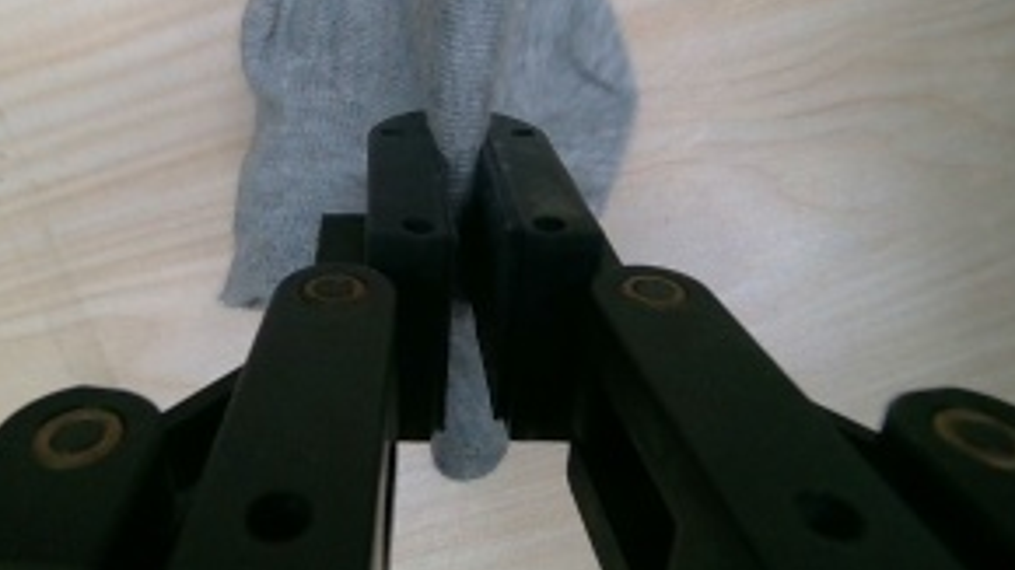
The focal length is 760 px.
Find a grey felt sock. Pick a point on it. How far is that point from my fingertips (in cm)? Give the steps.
Where the fingertips would meet: at (466, 192), depth ~ 11.2 cm
Grey felt sock: at (358, 8), depth ~ 13.9 cm
Ahead = object depth - fingertip depth = 13.9 - 11.2 = 2.7 cm
Right of the fingertips ~ -1.7 cm
Down from the fingertips ~ -3.3 cm
Total distance = sqrt(ahead**2 + right**2 + down**2) = sqrt(2.7**2 + (-1.7)**2 + (-3.3)**2) = 4.6 cm
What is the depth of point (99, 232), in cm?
16.4
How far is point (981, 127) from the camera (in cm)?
15.0
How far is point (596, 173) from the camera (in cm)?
15.2
